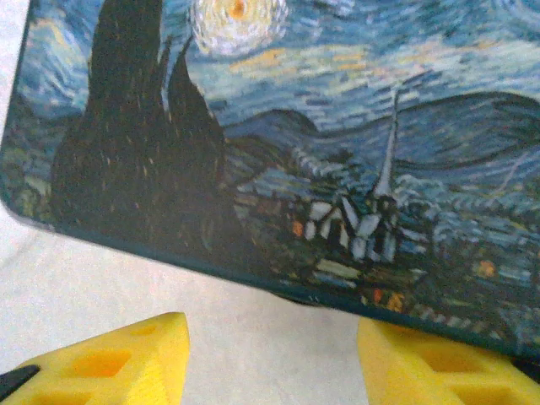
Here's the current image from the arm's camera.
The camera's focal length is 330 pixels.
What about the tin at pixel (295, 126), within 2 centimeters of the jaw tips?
No.

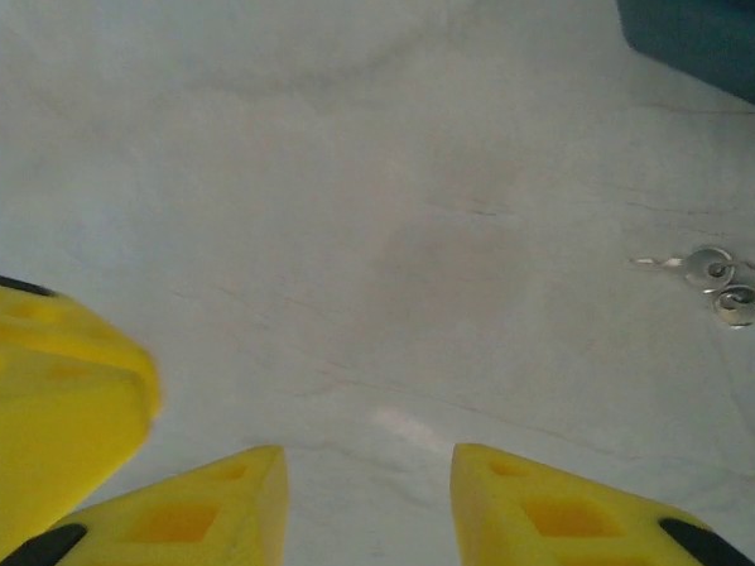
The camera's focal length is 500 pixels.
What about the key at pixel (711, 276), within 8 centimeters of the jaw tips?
No.

